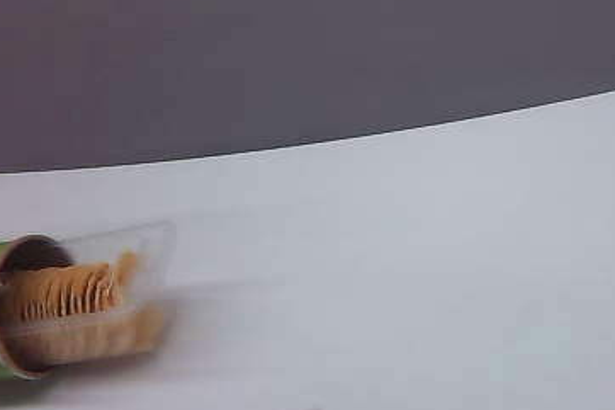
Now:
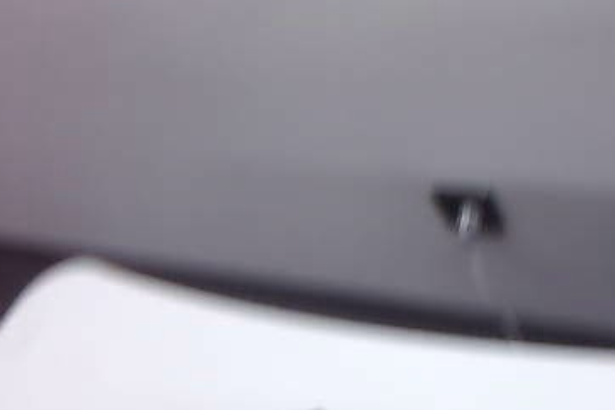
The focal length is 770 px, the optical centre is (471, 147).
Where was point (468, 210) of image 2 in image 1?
hidden
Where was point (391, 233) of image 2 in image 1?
hidden
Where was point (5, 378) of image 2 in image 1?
out of view
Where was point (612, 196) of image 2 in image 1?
hidden
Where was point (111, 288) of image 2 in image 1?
out of view
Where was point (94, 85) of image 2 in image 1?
out of view
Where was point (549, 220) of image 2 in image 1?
hidden
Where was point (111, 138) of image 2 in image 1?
out of view
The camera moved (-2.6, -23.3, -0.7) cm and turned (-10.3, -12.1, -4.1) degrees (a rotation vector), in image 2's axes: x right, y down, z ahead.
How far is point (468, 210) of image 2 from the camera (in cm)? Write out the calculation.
Match in image 1: hidden, so can't triangulate
Estimated depth ≈ 101.3 cm
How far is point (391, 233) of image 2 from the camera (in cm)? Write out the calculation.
Match in image 1: hidden, so can't triangulate
Estimated depth ≈ 114.0 cm
